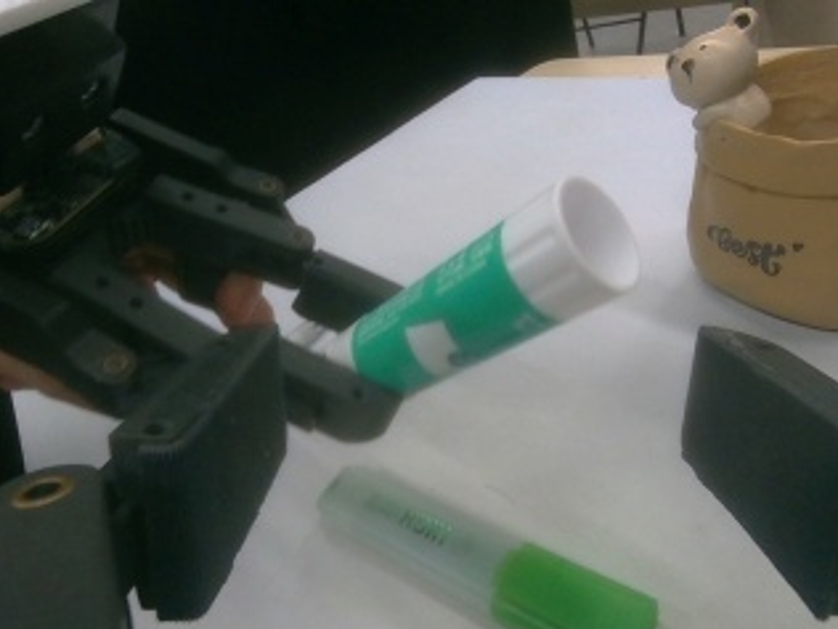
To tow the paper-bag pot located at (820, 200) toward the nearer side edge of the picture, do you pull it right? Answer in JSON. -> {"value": "yes"}
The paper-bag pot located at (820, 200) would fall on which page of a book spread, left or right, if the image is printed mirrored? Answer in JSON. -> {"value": "left"}
